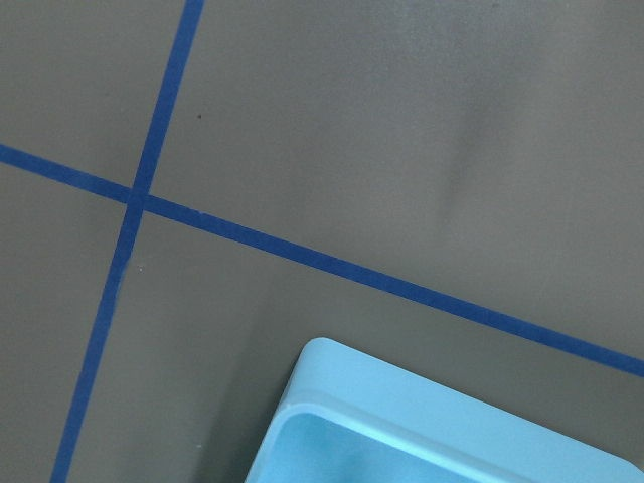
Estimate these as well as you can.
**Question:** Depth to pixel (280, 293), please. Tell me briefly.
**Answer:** Measured from the camera, pixel (280, 293) is 30 cm away.

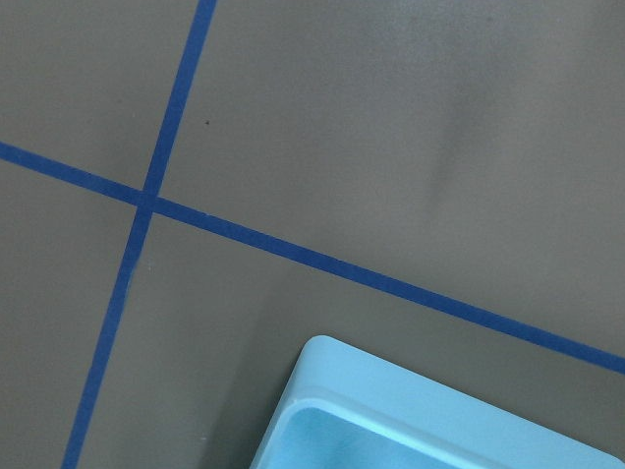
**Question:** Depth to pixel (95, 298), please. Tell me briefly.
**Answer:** Measured from the camera, pixel (95, 298) is 31 cm away.

